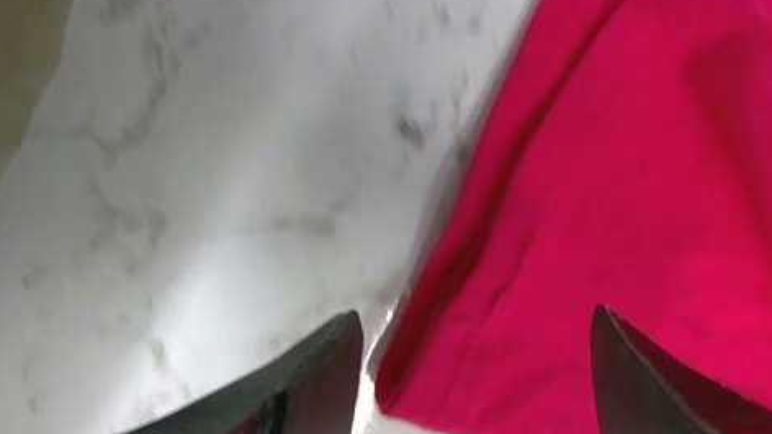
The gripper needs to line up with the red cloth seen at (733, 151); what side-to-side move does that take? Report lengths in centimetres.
Looks like 8.3 cm to the right.
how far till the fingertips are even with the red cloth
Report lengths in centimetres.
6.9 cm in the pointing direction.
